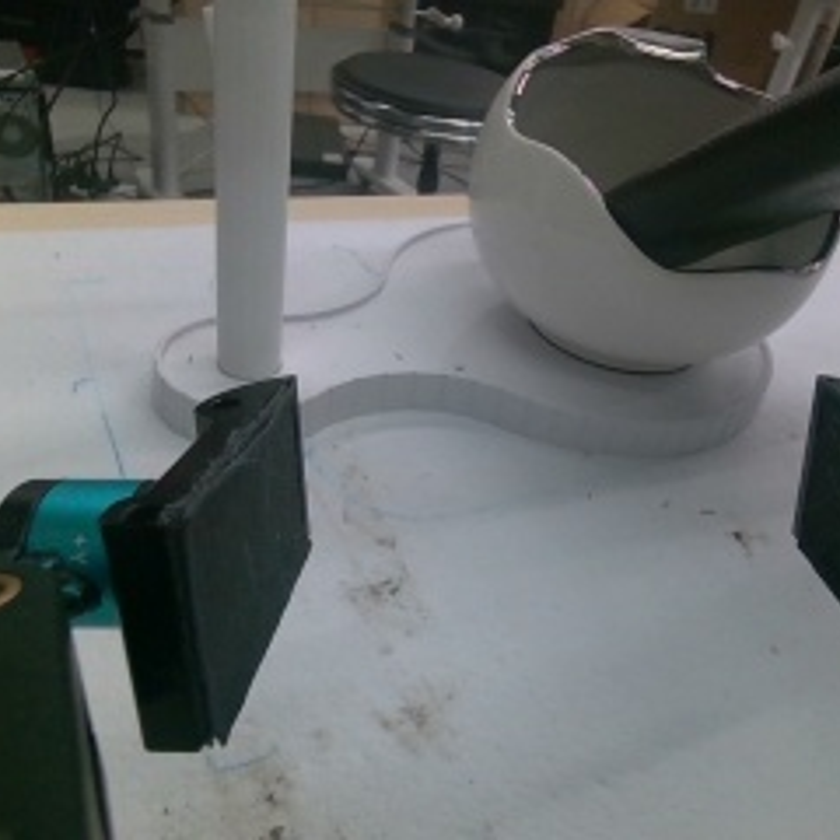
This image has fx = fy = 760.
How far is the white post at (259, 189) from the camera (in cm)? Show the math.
Real span ≈ 1.8 cm
Opposite edges: (219, 188), (285, 191)
Apparent span = √((285 - 219)² + (191 - 188)²) = 66 px
Distance = focal length × real span / apparent span = 760 × 1.8 / 66 = 20.7 cm
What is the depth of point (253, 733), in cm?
16.4
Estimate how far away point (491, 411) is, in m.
0.270
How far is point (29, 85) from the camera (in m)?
1.363
